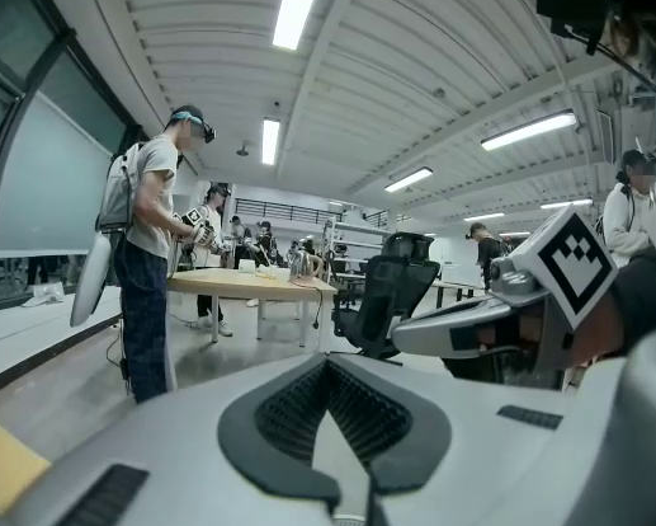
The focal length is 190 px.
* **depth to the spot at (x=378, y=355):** 4 feet.
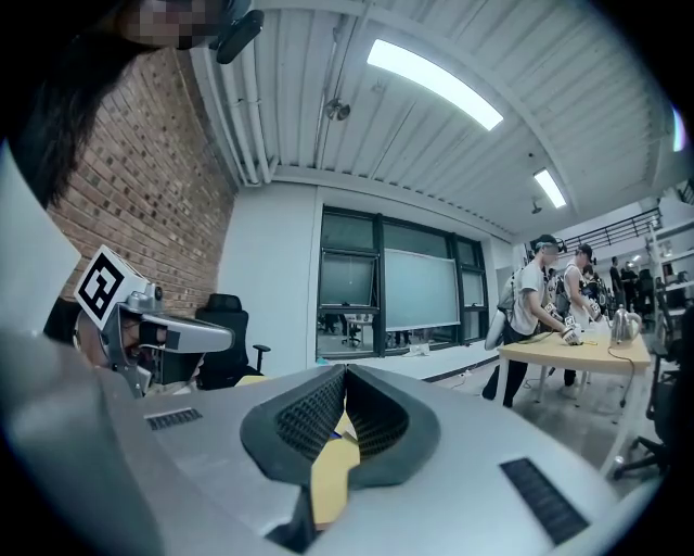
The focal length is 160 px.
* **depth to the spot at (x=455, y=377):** 7 feet.
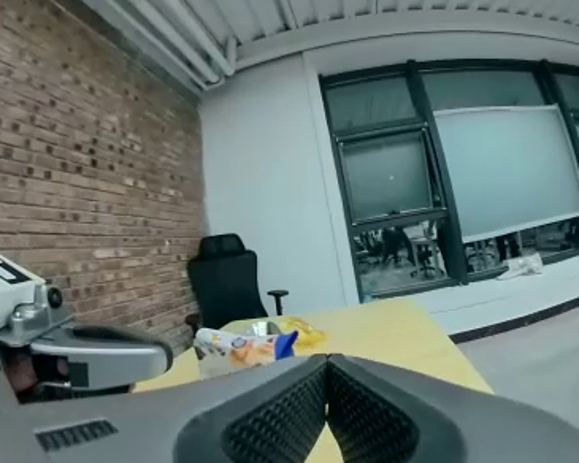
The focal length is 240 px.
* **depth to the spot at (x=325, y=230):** 6 feet.
